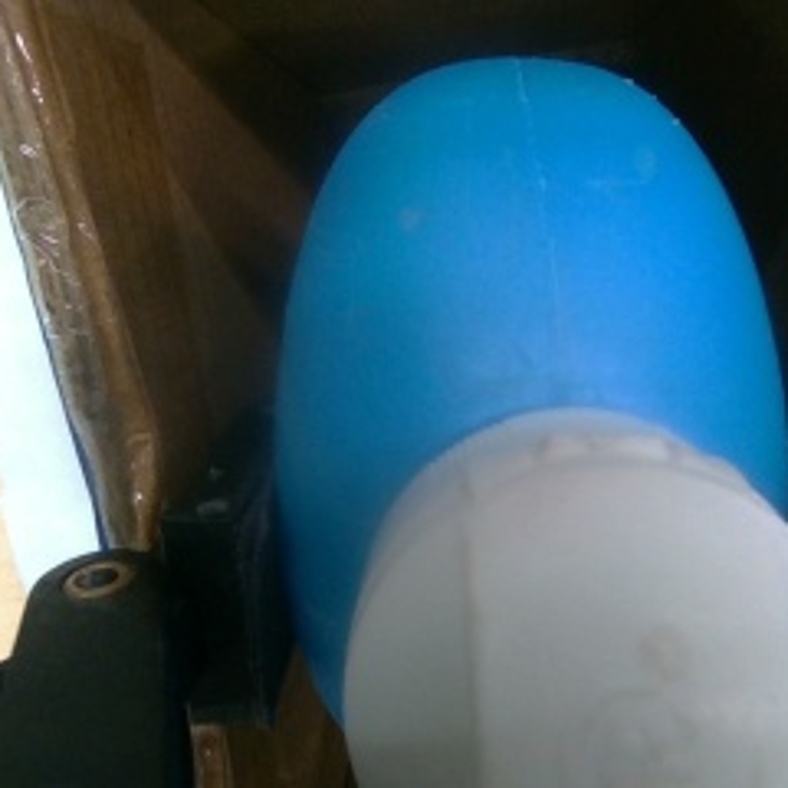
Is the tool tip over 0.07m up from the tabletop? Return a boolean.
True

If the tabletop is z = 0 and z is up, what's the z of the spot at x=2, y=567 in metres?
About 0.000m

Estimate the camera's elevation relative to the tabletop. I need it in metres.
About 0.239m

